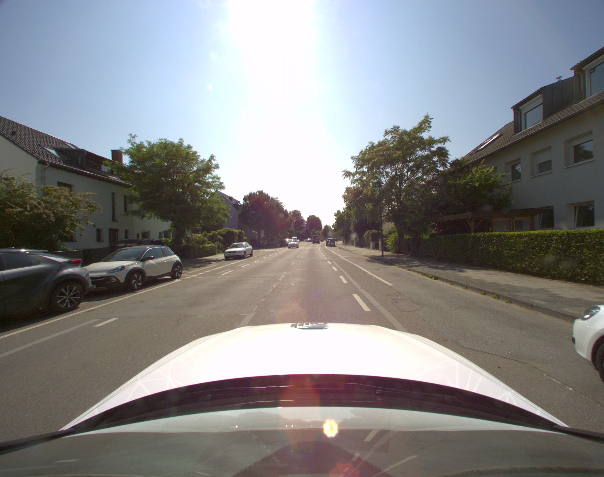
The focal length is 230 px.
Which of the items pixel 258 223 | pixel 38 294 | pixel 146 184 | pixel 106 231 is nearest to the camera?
pixel 38 294

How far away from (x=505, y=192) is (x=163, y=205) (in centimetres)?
2325

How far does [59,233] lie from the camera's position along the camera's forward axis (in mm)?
10442

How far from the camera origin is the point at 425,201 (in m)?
14.7

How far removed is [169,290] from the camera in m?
6.74

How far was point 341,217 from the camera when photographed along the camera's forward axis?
53216 mm

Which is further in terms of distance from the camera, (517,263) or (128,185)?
(128,185)

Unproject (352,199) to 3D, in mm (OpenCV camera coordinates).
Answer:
(3831, -3108, 18609)

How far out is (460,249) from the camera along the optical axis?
11.1 metres

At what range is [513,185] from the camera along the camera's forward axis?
13634 mm

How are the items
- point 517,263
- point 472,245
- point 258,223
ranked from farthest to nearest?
point 258,223 → point 472,245 → point 517,263

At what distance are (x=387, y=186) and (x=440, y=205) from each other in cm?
466

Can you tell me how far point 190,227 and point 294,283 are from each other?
1690 cm

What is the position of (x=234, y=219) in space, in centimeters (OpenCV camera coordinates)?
(-1619, -395, 5117)

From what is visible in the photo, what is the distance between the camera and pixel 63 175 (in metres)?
15.1

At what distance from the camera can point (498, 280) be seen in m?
7.12

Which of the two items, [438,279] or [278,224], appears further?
[278,224]

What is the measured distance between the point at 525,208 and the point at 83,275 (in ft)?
64.8

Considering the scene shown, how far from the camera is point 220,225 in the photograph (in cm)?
3355

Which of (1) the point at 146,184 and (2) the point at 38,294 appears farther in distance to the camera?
(1) the point at 146,184

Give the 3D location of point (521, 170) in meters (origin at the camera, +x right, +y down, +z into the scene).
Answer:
(12.36, -3.78, 12.95)

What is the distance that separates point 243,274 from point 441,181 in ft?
50.1

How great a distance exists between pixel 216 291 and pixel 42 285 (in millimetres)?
3532
